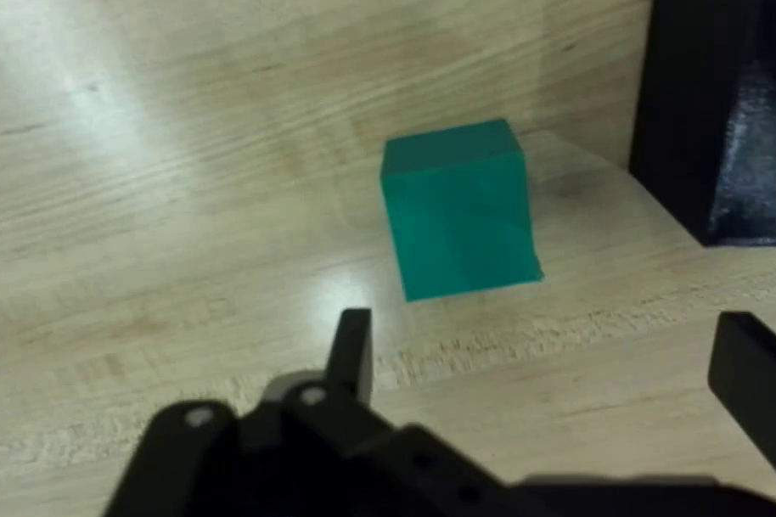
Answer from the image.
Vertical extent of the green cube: 47 millimeters.
